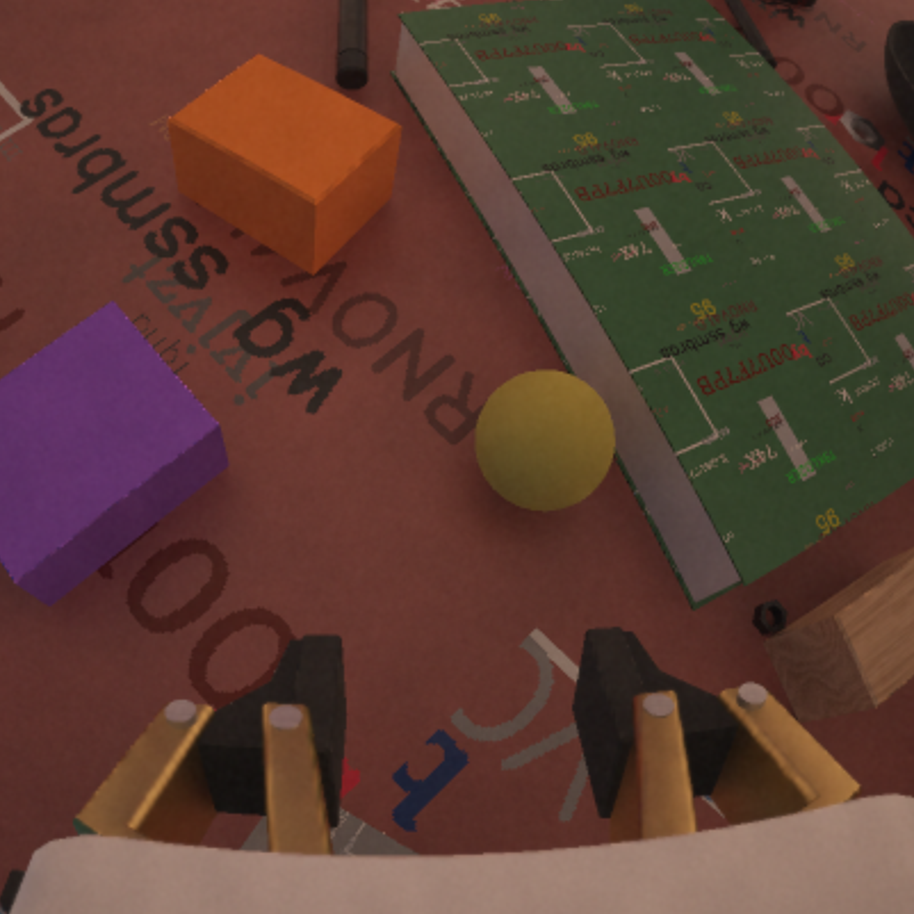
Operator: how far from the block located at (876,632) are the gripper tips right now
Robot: about 13.1 cm
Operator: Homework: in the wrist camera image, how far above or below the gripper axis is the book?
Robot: up by 4.0 cm
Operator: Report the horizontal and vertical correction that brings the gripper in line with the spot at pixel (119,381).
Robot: left by 8.5 cm, up by 2.0 cm
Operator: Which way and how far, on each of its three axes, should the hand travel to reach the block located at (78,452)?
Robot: left by 9.3 cm, up by 0.7 cm, forward by 6.9 cm
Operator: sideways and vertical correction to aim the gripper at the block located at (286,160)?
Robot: left by 4.5 cm, up by 7.2 cm
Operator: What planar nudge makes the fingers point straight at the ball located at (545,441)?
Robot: right by 2.7 cm, up by 0.7 cm
